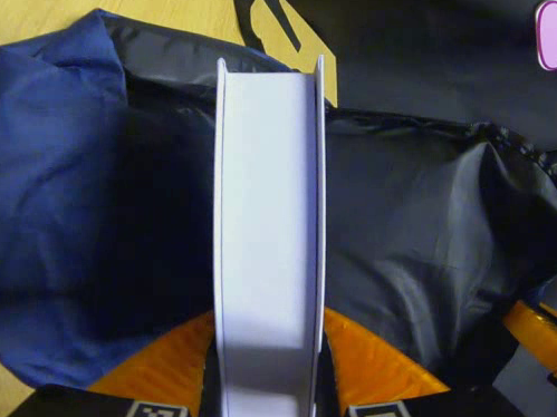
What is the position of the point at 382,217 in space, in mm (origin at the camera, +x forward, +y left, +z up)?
(188, -56, -7)

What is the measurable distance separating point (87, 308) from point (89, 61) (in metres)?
0.160

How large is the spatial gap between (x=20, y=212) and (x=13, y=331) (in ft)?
0.249

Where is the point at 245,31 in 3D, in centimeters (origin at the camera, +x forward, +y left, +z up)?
(35.1, 3.8, 22.3)

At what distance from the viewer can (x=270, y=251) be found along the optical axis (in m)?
0.121

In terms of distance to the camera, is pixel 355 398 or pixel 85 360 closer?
pixel 355 398

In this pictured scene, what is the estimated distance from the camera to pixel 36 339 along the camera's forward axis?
15.3 centimetres

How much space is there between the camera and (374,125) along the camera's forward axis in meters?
0.202

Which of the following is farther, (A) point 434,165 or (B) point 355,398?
(A) point 434,165

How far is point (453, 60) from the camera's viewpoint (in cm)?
50.6

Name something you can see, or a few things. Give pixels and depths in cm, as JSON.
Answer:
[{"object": "book", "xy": [269, 228], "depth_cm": 12.0}, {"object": "blue-and-black schoolbag", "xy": [44, 206], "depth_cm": 16.1}]

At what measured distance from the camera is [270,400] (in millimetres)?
122

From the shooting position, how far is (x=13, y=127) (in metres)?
0.143

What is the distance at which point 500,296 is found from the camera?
18.7cm

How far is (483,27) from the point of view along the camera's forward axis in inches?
15.54

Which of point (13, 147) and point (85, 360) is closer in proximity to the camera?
point (13, 147)

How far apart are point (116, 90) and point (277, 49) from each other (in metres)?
0.287

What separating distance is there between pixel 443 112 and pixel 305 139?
2.241 ft
